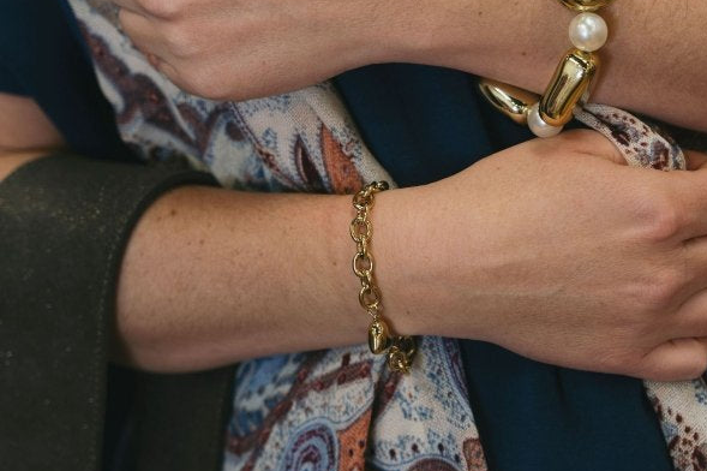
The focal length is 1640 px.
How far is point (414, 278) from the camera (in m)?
0.545
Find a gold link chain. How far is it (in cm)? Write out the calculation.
Pixel: (370, 288)
Edges: (358, 192), (391, 370)
Size in pixels = √((391 − 358)² + (370 − 192)²) = 181 px
Physical size ≈ 6.1 cm
Depth = focal length × physical size ÷ size in pixels = 1640 × 6.1 ÷ 181 = 55.3 cm
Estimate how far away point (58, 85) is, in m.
0.610
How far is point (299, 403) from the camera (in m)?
0.587
